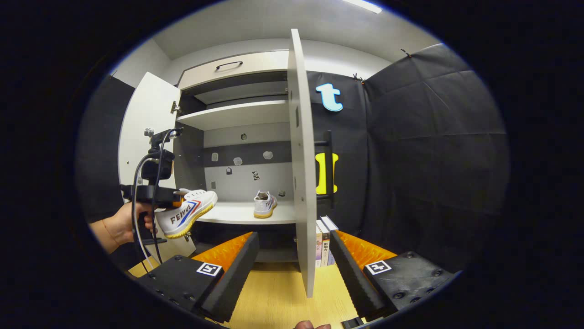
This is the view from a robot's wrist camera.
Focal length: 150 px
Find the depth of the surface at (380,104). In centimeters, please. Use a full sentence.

The distance between the lens and the surface at (380,104) is 84.3cm.

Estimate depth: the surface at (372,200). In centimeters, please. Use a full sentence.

The camera is separated from the surface at (372,200) by 99.9cm.

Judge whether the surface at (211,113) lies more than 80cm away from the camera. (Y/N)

N

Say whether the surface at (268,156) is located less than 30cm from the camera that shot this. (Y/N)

N

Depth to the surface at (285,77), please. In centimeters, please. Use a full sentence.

The distance from the camera to the surface at (285,77) is 49.9cm.

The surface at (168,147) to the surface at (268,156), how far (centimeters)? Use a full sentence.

Going straight from the surface at (168,147) to the surface at (268,156) covers 48.9cm.

